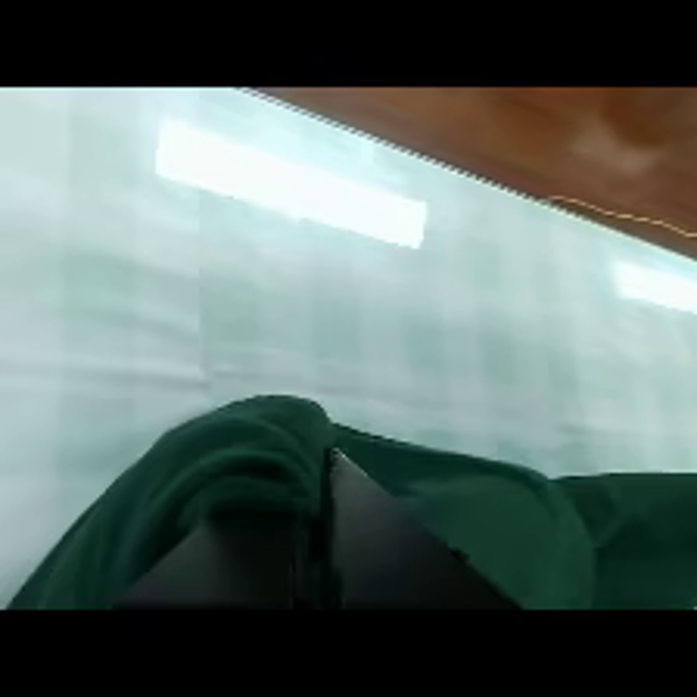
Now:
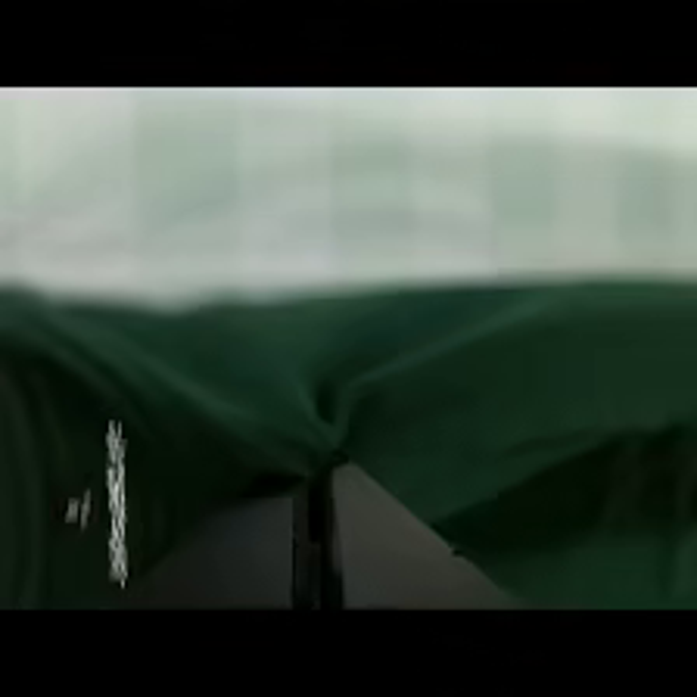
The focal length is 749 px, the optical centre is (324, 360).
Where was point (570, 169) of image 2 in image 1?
[269, 317]
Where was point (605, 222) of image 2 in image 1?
[301, 360]
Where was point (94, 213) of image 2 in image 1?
out of view
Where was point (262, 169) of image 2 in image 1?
out of view
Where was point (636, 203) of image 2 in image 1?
[327, 349]
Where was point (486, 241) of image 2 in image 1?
[196, 363]
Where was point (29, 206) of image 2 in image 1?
out of view
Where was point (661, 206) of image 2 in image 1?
[349, 354]
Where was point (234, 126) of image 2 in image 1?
out of view
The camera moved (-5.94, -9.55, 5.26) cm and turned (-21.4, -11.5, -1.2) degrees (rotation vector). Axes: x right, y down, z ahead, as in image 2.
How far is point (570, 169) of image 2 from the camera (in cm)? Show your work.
Match in image 1: (269, 317)
Lens distortion: small
Without the rotation = (269, 317) rotated by (21.4, 11.5, 1.2) degrees = (428, 14)
Disparity in y = 14 - 169 = -155 px
Pixels from centre = 14 - 360 = -346 px
Depth = (focal length × move down - pixels from centre × move ahead) / disparity = (749 × (-9.55) - (-346) × 5.26) / (-155) = (-7152.95 - (-1819.96)) / (-155) = -5332.99 / (-155) = 34.4 cm
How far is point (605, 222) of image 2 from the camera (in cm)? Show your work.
Match in image 1: (301, 360)
Lens distortion: small
Without the rotation = (301, 360) rotated by (21.4, 11.5, 1.2) degrees = (462, 64)
Disparity in y = 64 - 222 = -158 px
Pixels from centre = 64 - 360 = -296 px
Depth = (focal length × move down - pixels from centre × move ahead) / disparity = (749 × (-9.55) - (-296) × 5.26) / (-158) = (-7152.95 - (-1556.96)) / (-158) = -5595.99 / (-158) = 35.4 cm
